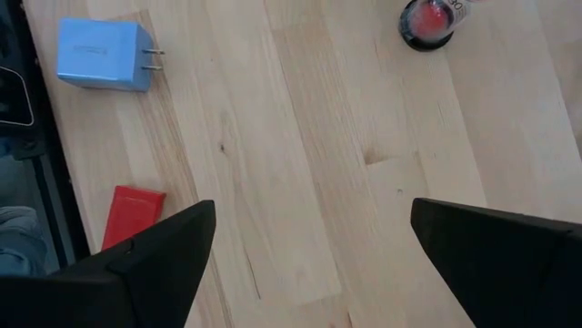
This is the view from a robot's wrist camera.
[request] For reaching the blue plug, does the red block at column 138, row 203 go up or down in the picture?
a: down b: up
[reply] b: up
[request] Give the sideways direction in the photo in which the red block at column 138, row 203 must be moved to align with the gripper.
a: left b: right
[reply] b: right
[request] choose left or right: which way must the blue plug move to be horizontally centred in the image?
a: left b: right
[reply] b: right
